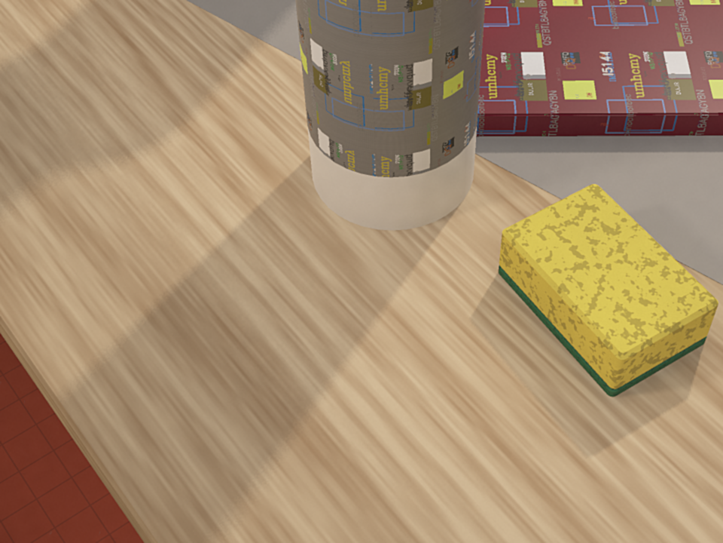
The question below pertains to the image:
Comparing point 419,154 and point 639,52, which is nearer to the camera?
point 419,154

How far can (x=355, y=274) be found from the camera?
1.885 feet

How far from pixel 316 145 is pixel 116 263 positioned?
4.70 inches

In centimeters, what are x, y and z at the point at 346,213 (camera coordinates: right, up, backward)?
(-0.8, 3.0, -59.3)

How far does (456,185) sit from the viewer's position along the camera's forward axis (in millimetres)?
586

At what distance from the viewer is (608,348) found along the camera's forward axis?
50.4cm

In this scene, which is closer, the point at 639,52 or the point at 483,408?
the point at 483,408

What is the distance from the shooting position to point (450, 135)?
552mm

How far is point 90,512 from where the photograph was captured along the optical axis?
136.1 centimetres

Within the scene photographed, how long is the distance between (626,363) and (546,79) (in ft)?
0.65

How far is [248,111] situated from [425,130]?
14.9cm

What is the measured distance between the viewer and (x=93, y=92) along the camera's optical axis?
666 mm

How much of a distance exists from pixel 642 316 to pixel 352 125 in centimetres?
16.0

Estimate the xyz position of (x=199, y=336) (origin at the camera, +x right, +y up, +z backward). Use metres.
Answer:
(-0.079, -0.032, -0.554)

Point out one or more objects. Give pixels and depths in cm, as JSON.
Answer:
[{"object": "sponge", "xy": [605, 289], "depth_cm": 52.2}]

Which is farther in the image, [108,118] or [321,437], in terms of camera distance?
[108,118]

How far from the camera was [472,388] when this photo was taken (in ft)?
1.74

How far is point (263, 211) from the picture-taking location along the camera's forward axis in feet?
1.98
